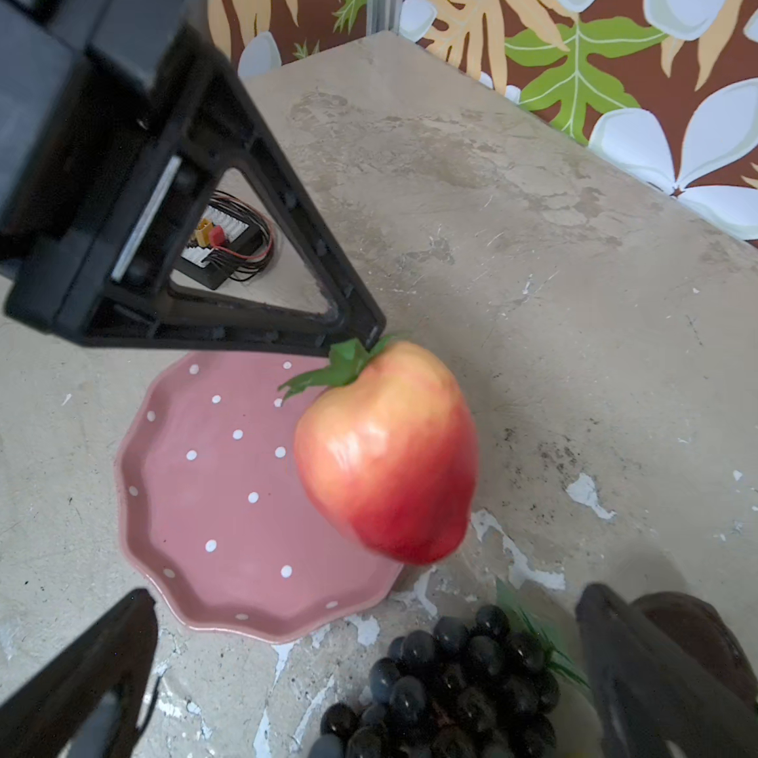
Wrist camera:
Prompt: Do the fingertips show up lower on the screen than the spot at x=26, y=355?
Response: Yes

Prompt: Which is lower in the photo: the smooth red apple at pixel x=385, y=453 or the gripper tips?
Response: The gripper tips

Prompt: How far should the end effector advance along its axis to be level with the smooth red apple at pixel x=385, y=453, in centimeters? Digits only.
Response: 3.6

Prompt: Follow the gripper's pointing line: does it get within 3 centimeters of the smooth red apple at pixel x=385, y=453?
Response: Yes

